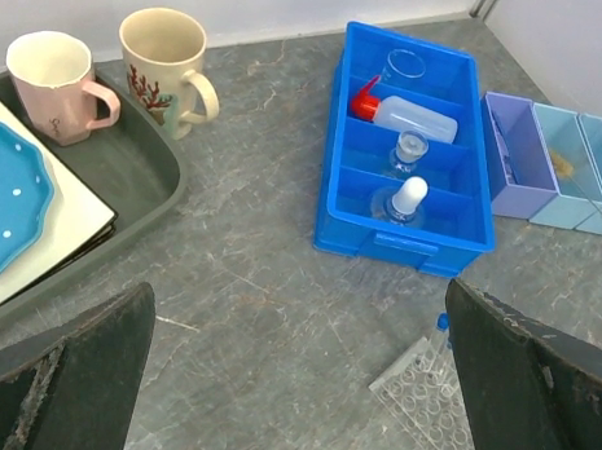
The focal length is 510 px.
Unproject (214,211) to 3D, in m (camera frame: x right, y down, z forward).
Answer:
(-0.104, -0.016, 0.614)

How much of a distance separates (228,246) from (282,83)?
29.1cm

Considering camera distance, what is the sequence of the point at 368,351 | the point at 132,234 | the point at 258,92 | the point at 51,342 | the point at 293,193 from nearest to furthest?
1. the point at 51,342
2. the point at 132,234
3. the point at 368,351
4. the point at 293,193
5. the point at 258,92

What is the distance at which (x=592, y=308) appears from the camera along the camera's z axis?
2.180ft

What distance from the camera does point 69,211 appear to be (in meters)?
0.53

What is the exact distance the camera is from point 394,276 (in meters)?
0.62

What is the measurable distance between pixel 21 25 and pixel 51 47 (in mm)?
111

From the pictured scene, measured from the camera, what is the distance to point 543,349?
9.0 centimetres

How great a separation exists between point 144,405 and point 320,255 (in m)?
0.26

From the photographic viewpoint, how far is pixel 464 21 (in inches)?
37.65

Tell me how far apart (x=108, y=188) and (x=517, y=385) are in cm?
56.5

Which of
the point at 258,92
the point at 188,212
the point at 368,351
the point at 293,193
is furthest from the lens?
the point at 258,92

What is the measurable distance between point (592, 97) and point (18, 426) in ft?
3.21

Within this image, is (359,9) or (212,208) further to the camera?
(359,9)

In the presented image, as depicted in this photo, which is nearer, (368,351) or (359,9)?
(368,351)

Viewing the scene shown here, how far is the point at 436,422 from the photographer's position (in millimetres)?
536

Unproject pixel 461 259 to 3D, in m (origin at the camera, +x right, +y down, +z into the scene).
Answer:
(0.189, 0.041, 0.597)

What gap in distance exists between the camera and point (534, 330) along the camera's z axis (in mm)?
101

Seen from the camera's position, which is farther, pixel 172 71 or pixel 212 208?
pixel 212 208

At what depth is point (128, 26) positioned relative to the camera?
21.83 inches

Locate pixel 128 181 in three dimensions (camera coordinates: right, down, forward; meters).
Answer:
(-0.203, -0.051, 0.600)

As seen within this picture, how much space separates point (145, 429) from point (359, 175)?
363mm

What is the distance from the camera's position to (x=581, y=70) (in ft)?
2.82
